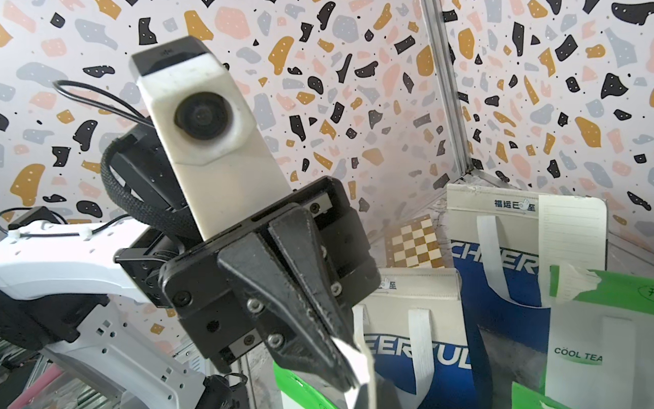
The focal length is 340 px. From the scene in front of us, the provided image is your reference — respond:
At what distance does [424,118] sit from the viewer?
0.876 metres

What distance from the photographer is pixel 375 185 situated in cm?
90.7

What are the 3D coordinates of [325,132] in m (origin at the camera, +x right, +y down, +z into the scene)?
(0.003, -0.159, 0.815)

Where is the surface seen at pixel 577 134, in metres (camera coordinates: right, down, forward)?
(0.469, -0.122, 0.577)

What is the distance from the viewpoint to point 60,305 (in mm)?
431

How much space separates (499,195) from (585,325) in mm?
170

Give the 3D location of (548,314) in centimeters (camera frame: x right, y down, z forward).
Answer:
(29.4, 13.6, 41.4)

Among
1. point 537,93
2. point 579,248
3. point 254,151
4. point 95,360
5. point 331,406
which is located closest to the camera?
point 254,151

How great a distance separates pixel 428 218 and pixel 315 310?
2.328 feet

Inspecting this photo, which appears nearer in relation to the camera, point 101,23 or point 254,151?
point 254,151

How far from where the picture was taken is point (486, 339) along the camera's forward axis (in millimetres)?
541

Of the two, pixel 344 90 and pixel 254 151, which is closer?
pixel 254 151

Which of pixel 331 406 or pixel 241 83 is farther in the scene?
pixel 241 83

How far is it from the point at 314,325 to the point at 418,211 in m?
0.810

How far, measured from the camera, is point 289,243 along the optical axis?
157mm

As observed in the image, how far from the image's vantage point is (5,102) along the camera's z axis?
0.638 metres

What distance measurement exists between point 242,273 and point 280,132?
0.666 meters

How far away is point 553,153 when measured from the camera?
25.52 inches

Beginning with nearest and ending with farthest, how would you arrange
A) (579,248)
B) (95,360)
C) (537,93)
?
1. (579,248)
2. (95,360)
3. (537,93)

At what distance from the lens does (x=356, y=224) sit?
8.10 inches

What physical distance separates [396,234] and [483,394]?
427mm

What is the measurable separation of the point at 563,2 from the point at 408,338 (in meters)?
0.534

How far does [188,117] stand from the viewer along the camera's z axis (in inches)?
5.64
